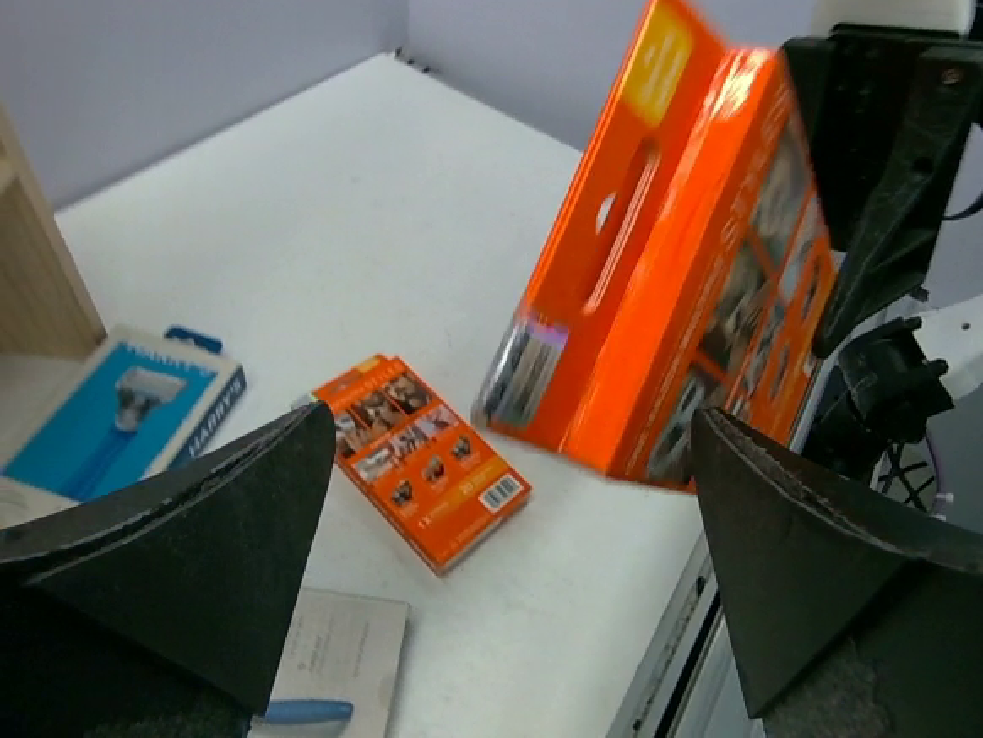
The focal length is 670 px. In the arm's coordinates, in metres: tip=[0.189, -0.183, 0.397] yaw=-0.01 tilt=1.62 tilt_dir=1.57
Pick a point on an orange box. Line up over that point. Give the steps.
Orange box: pixel (681, 282)
Spot straight below the gripper: (514, 416)
Error right in the picture ≈ 0.029 m
Error up in the picture ≈ 0.013 m
Picture right, in the arm's axes = (cos(yaw), sin(yaw)) = (cos(-0.01), sin(-0.01)) = (1.000, -0.010)
Picture up, in the arm's axes = (-sin(yaw), cos(yaw)) = (0.010, 1.000)
Move = error right × picture right + error up × picture up = 0.029 × (1.000, -0.010) + 0.013 × (0.010, 1.000) = (0.029, 0.013) m
Goal = tip + move = (0.189, -0.183) + (0.029, 0.013) = (0.218, -0.170) m
Distance to move = √(0.029² + 0.013²) = 0.032 m
Lined up to begin with (within 0.02 m)? 0.032 ≥ 0.02, so no
